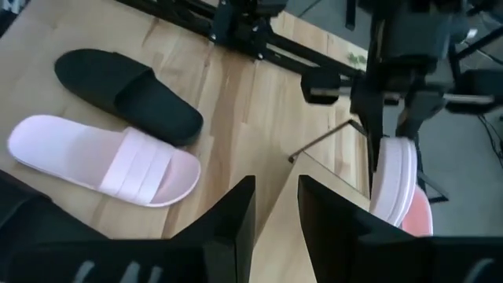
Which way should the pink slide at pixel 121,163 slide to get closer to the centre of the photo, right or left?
right
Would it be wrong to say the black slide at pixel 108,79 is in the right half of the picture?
yes
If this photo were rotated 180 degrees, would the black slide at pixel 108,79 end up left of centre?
no
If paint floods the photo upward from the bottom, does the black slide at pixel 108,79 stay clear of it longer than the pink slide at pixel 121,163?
yes
